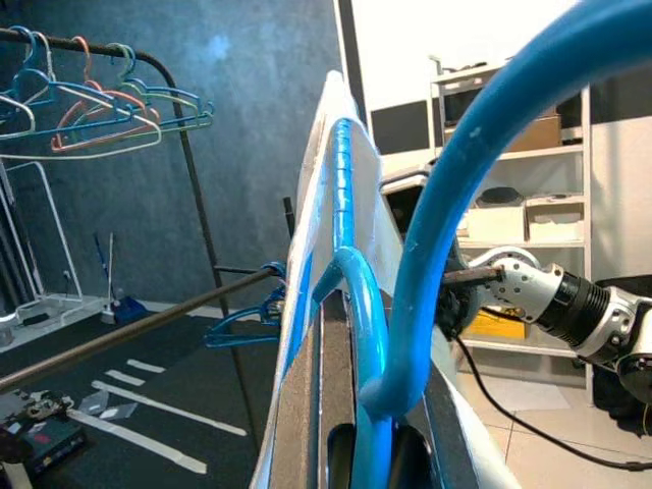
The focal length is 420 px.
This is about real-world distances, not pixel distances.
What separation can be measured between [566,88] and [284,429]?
0.202ft

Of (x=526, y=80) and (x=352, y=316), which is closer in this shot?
(x=526, y=80)

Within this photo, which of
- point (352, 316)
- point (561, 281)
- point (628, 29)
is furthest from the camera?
point (561, 281)

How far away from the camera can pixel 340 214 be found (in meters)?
0.126

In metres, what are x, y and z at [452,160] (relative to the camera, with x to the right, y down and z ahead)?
(0.017, -0.011, 0.056)

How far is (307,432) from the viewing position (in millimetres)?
62

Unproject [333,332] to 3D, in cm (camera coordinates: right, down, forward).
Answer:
(0.1, 1.7, 7.8)

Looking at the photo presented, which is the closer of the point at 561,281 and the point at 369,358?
the point at 369,358

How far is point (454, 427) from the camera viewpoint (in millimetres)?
65

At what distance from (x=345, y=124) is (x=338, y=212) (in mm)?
65

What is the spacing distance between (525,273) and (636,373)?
0.113m

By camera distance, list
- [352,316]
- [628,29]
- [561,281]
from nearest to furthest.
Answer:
1. [628,29]
2. [352,316]
3. [561,281]

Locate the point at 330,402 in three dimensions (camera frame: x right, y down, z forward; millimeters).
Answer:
(0, 25, 66)

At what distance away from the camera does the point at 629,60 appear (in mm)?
49

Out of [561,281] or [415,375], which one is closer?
[415,375]

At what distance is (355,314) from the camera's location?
7.5 cm

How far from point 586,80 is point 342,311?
54 mm

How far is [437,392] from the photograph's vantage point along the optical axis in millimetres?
69

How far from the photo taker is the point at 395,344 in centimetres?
6.0

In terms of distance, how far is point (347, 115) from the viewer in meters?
0.183

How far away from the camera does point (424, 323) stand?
0.190ft
